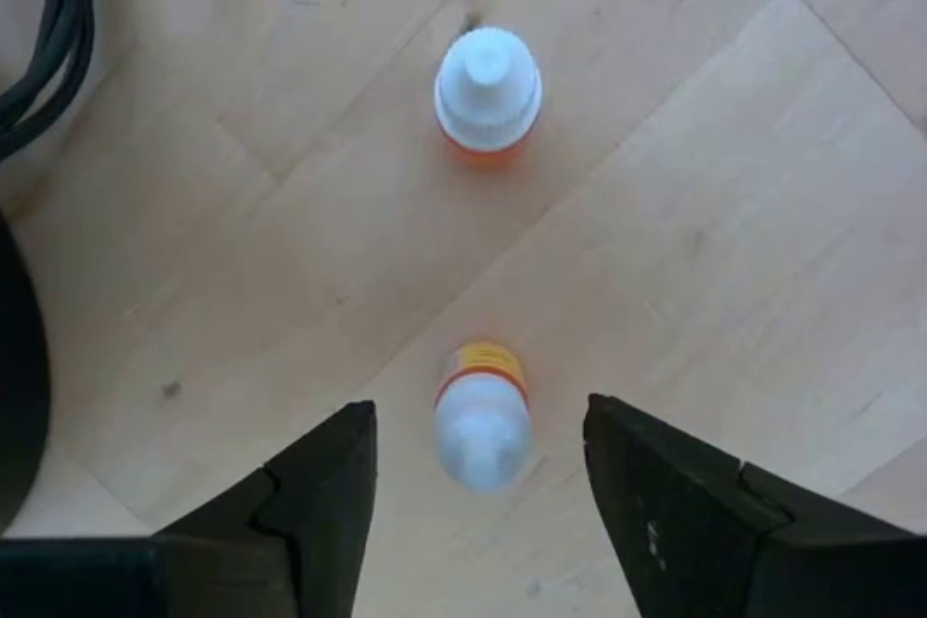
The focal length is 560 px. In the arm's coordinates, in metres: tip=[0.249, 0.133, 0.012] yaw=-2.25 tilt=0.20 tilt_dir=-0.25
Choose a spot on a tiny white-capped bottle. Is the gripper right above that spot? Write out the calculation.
Tiny white-capped bottle: pixel (483, 423)
Going straight down, the gripper lands at: (476, 412)
Error right in the picture ≈ 0.001 m
Error up in the picture ≈ 0.002 m
Picture right, in the arm's axes = (cos(yaw), sin(yaw)) = (cos(-2.25), sin(-2.25)) = (-0.628, -0.778)
Picture up, in the arm's axes = (-sin(yaw), cos(yaw)) = (0.778, -0.628)
Move = error right · picture right + error up · picture up = 0.001 · (-0.628, -0.778) + 0.002 · (0.778, -0.628) = (0.001, -0.002) m
Goal = tip + move = (0.249, 0.133) + (0.001, -0.002) = (0.250, 0.131) m
Length of the move = √(0.001² + (-0.002)²) = 0.002 m
Lined up (within 0.02 m)? 0.002 < 0.02, so yes
